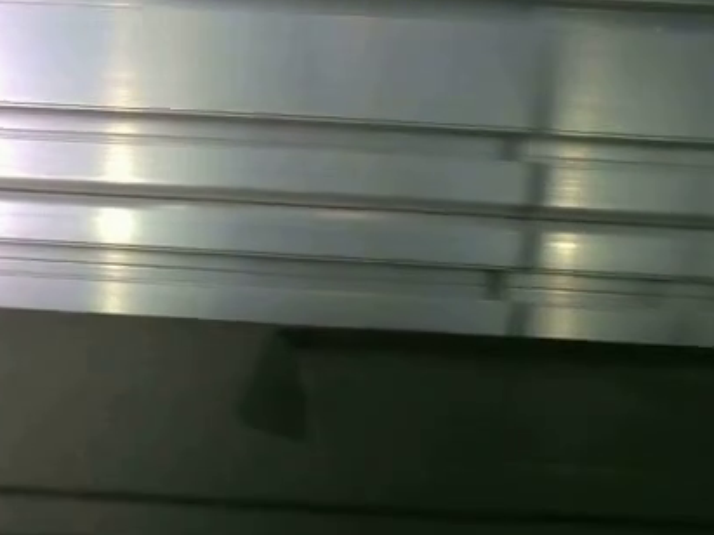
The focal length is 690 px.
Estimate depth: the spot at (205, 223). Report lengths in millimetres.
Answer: 217 millimeters.
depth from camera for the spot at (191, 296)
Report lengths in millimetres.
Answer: 228 millimeters.
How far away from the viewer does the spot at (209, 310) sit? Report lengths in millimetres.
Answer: 231 millimeters.
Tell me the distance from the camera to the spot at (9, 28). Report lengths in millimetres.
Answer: 198 millimeters.
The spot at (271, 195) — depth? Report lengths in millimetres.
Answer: 215 millimeters.
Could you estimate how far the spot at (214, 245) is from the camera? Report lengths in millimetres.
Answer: 219 millimeters.
